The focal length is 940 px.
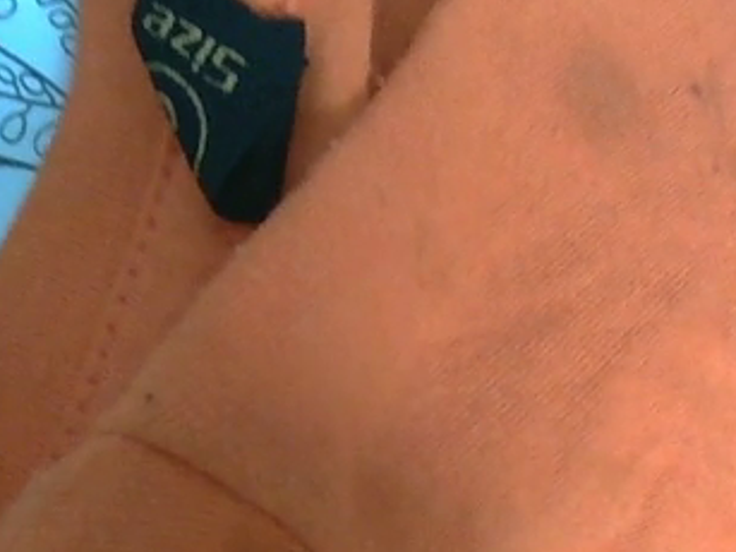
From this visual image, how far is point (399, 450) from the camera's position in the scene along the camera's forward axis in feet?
0.282

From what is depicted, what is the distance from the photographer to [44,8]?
89 mm

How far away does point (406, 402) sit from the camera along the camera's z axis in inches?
3.42

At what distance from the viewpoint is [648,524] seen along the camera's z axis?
100 mm

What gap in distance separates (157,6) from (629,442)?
6.3 centimetres

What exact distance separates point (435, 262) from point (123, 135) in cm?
3.1

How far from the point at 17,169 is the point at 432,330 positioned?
4.2 centimetres

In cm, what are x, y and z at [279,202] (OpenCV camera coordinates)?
(-0.8, -0.6, 8.4)

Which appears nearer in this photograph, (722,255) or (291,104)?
(291,104)

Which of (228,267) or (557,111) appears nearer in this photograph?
(228,267)

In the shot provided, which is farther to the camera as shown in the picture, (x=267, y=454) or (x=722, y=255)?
(x=722, y=255)

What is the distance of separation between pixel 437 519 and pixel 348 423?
0.044ft

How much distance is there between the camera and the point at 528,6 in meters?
0.100

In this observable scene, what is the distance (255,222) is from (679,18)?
5.6 cm

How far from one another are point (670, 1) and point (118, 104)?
0.062 meters

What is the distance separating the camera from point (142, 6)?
0.277 feet

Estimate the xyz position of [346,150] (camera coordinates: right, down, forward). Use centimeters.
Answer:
(-0.2, -1.1, 8.6)

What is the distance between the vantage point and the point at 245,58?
82mm

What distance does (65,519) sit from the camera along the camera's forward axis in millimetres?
70

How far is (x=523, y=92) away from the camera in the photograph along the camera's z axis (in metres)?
0.099

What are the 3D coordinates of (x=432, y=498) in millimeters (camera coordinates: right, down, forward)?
(6, 21, 87)
